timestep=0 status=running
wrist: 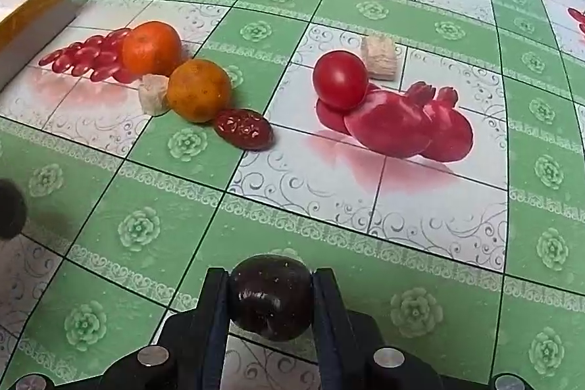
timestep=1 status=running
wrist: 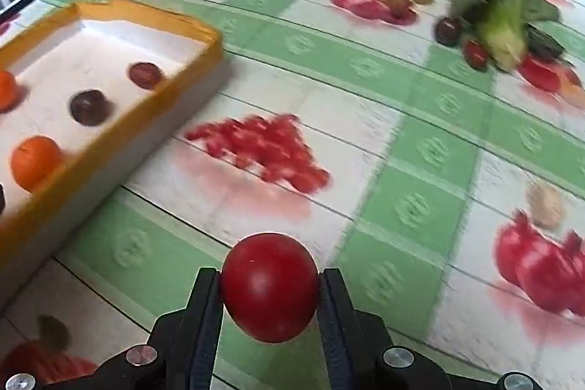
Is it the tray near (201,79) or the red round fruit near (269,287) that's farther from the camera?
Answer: Probably the tray.
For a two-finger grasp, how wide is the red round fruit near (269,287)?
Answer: 0.028 m wide.
